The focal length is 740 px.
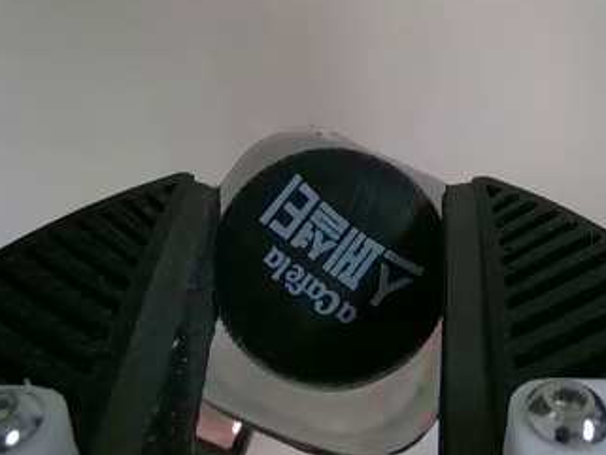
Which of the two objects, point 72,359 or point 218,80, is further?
point 218,80

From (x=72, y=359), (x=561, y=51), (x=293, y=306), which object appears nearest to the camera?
(x=72, y=359)

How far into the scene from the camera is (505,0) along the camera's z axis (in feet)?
1.125

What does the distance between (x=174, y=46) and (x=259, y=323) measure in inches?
10.06

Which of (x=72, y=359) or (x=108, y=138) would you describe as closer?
(x=72, y=359)

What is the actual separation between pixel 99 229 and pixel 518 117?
0.851ft

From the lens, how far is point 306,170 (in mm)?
121

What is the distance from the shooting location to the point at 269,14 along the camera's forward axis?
0.349 m

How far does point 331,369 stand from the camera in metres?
0.120

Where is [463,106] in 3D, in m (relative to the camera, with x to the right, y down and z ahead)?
(0.075, -0.056, 0.334)

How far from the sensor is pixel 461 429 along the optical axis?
0.257ft

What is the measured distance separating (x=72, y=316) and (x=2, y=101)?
0.932 ft

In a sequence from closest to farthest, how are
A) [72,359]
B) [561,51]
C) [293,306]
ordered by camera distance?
[72,359]
[293,306]
[561,51]

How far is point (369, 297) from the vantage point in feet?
0.386

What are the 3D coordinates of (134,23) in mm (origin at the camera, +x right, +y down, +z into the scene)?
(-80, -98, 352)

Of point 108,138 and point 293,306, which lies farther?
point 108,138

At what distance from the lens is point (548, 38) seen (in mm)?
338

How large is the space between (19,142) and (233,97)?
0.097 metres

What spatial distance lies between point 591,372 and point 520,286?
0.017 meters

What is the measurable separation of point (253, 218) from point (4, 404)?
0.053m

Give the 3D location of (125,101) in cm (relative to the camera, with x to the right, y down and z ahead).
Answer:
(-8.1, -5.9, 34.4)

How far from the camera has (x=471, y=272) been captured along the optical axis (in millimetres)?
101

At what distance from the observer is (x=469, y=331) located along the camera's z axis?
9.1cm
